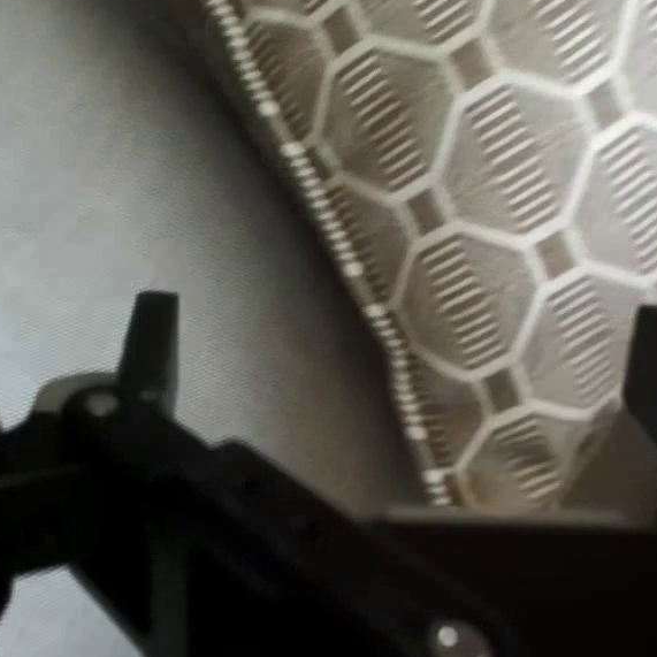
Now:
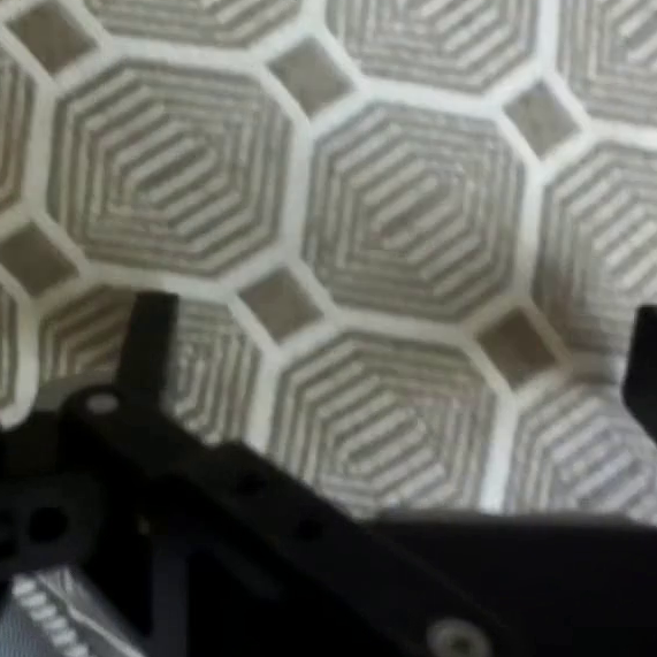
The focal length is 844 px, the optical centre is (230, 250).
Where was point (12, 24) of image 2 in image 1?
out of view
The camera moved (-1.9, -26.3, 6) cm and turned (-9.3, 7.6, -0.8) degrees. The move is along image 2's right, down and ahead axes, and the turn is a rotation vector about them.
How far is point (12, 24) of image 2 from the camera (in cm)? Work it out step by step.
In image 1: out of view, so can't triangulate
Estimated depth ≈ 16.5 cm
